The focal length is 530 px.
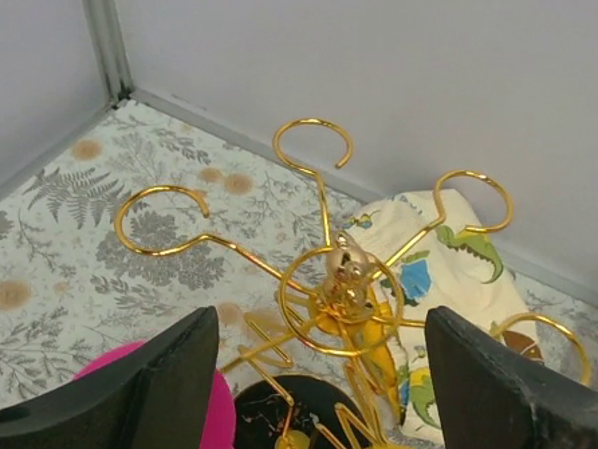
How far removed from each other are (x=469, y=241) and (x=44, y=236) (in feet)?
1.666

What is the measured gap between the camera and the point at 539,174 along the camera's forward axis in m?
0.597

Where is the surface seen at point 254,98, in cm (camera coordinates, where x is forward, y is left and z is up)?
(74.2, 6.2, 17.4)

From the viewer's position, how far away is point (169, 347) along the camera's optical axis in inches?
4.32

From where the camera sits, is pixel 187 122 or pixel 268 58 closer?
pixel 268 58

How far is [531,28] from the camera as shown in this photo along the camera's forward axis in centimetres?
49.9

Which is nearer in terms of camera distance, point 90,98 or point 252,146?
point 252,146

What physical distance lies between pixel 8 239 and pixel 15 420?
636 millimetres

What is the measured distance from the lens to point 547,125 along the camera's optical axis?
555 millimetres

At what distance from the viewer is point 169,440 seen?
10.4 centimetres

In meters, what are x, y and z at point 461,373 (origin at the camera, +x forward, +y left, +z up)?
(0.110, -0.035, -0.032)

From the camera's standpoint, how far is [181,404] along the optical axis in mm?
112

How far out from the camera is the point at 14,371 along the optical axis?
1.737 ft

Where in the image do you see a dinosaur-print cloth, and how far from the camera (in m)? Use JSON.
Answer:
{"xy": [444, 259], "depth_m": 0.594}

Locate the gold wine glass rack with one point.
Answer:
(341, 283)

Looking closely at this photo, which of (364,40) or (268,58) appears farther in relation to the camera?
(268,58)

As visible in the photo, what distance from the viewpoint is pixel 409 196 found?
0.660 metres

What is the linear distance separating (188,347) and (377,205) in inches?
21.71

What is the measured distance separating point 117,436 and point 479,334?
0.254 ft
